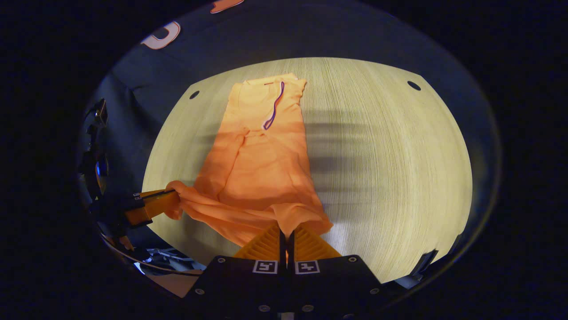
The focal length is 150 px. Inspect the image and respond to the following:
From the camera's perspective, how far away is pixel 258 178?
0.232 metres

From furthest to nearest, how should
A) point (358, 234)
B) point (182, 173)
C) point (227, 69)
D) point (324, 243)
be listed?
point (227, 69) → point (182, 173) → point (358, 234) → point (324, 243)

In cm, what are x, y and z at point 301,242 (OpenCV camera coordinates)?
(1.4, 7.3, 10.1)

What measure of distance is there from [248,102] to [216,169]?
19.8 centimetres

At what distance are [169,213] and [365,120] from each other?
1.379 ft

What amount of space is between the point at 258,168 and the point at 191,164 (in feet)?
0.649

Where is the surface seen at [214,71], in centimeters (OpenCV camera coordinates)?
(-32.9, -48.3, 46.5)

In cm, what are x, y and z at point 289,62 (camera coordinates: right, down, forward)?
(1.5, -41.4, 39.1)

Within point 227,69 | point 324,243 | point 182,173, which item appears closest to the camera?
point 324,243

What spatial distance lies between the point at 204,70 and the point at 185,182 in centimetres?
58.3

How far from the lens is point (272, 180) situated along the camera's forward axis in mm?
226

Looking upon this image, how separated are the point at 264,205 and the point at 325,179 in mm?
109

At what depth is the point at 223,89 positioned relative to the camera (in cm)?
40.3

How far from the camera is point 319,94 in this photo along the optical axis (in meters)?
0.301

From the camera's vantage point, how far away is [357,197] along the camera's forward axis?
0.659 feet

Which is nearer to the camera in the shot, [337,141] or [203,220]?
[203,220]

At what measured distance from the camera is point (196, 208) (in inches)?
7.26

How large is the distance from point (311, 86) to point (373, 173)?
280 millimetres

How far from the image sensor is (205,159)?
27.2cm

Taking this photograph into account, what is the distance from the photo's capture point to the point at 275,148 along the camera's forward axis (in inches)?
9.72

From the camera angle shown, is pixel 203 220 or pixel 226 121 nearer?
pixel 203 220

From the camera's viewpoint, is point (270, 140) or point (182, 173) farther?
point (182, 173)

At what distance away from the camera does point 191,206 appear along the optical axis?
187mm
